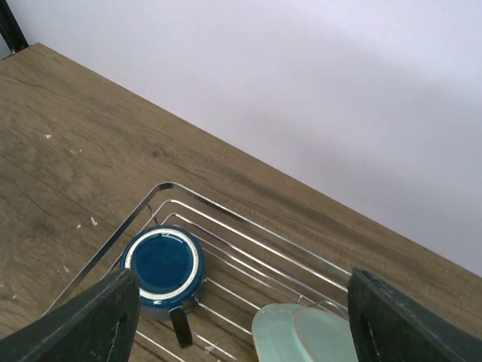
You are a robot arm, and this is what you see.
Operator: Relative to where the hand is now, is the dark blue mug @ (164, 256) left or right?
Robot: left
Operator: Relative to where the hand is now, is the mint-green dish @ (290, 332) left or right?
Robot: right
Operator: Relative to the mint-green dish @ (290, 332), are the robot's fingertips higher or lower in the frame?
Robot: higher
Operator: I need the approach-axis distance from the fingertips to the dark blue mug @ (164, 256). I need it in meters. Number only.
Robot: 0.161
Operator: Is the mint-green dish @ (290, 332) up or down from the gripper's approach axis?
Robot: down
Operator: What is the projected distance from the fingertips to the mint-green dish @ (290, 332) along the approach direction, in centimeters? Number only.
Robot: 10.7
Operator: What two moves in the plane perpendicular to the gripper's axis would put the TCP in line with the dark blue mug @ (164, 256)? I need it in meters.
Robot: 0.079 to the left, then 0.120 down
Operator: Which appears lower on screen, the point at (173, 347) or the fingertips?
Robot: the point at (173, 347)
